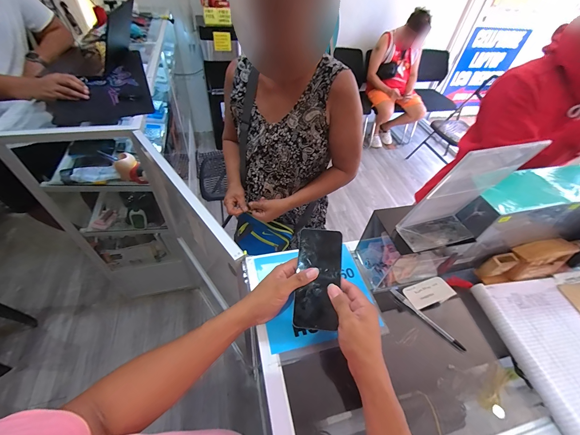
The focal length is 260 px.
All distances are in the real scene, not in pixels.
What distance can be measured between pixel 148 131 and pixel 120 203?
33.3cm

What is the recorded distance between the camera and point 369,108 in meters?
2.587

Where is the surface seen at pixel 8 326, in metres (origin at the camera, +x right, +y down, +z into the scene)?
(-1.283, 0.498, 1.163)

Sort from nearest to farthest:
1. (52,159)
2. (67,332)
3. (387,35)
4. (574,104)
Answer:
(574,104) → (52,159) → (67,332) → (387,35)

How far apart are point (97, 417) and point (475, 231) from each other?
0.617m

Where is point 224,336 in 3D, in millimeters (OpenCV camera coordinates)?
(-102, 184, 396)

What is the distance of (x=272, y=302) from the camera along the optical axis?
0.405m

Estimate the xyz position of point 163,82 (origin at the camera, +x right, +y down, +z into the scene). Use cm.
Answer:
(-68.0, -72.5, 136.9)

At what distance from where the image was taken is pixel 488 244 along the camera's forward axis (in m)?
0.508

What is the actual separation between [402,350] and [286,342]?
0.423m

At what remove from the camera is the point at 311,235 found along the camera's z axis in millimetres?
451

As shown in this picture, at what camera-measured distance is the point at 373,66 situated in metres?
2.293

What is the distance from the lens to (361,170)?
245.0 cm

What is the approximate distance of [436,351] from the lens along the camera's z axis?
2.115 feet

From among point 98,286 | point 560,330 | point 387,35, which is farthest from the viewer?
point 387,35

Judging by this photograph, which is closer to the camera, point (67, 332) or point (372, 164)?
point (67, 332)

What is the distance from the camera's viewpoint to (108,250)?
110.8 cm

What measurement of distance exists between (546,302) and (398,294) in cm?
30.2

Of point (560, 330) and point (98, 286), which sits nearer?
point (560, 330)

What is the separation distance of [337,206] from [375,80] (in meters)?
1.215

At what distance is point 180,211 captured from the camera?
1.138 m

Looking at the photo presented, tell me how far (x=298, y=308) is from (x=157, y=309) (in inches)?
47.99

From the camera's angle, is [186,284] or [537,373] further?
[186,284]
